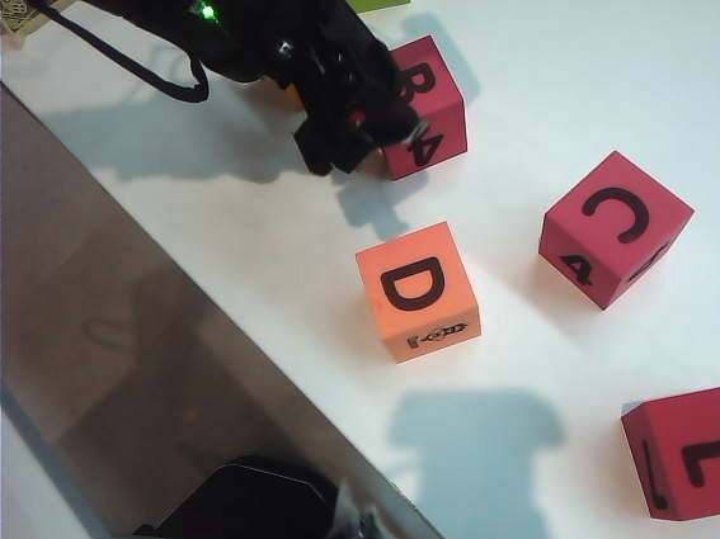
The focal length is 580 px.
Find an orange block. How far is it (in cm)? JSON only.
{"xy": [424, 307], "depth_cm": 28.4}
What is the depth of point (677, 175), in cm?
34.2
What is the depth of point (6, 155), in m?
1.440
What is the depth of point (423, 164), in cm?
36.1
